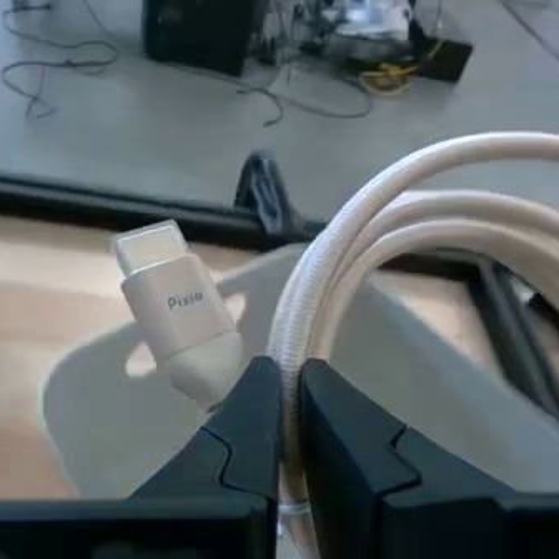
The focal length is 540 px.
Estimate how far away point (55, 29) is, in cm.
243.2
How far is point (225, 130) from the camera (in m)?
2.101
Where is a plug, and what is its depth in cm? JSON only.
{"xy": [170, 311], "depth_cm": 12.0}
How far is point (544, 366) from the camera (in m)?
0.298
